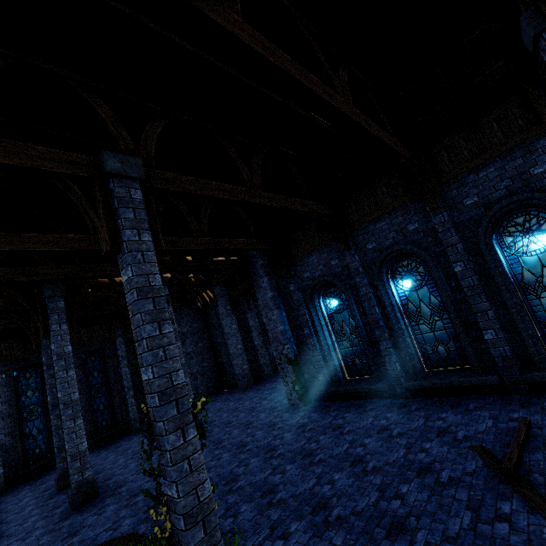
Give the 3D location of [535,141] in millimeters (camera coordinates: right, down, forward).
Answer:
(6250, -3140, 6504)

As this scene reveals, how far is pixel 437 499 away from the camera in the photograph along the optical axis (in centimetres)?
452

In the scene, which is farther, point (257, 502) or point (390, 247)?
point (390, 247)

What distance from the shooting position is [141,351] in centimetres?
414

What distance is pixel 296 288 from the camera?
11.8 metres

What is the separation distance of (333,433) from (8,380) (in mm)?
16498

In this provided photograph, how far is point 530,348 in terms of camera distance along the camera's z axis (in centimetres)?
661

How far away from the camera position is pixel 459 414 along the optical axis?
6.96m

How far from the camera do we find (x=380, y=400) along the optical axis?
948 centimetres

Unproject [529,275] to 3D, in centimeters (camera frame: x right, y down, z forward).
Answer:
(660, 8, 702)

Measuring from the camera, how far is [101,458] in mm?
13094

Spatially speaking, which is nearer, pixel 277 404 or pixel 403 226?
pixel 403 226

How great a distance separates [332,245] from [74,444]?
11.1 metres

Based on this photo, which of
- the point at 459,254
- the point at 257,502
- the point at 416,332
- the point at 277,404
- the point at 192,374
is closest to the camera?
the point at 257,502

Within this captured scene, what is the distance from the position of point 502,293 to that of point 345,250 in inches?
178

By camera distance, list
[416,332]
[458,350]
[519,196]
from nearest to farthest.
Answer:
[519,196]
[458,350]
[416,332]

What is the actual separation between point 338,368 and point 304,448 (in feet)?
11.9

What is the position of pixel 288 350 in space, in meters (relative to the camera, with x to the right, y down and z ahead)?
(0.68, 3.33, 11.76)

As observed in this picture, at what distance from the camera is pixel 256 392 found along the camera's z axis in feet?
56.2

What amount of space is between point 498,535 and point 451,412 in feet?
12.9

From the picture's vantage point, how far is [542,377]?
6.43m

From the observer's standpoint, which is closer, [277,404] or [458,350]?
[458,350]

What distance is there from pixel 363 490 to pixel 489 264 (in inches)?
241
